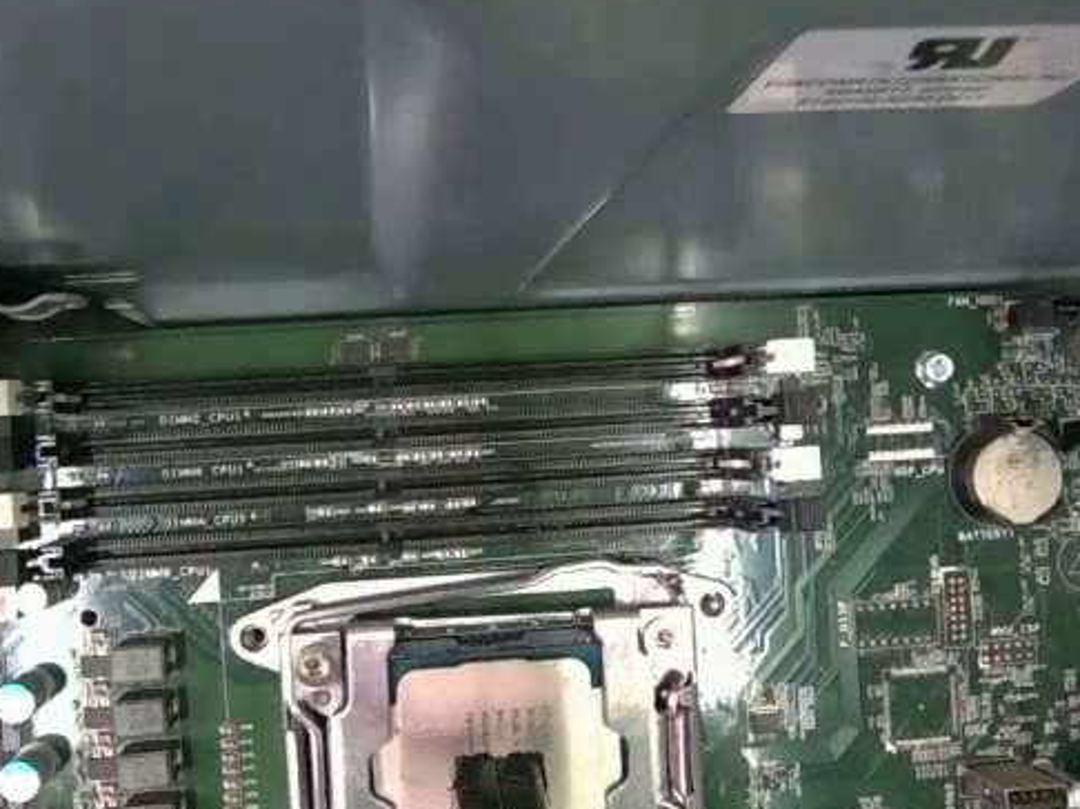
- the green motherboard camera distance: 0.189 metres
- required jaw opening for the round silver coin battery: 0.019 metres
- depth of the round silver coin battery: 0.184 metres
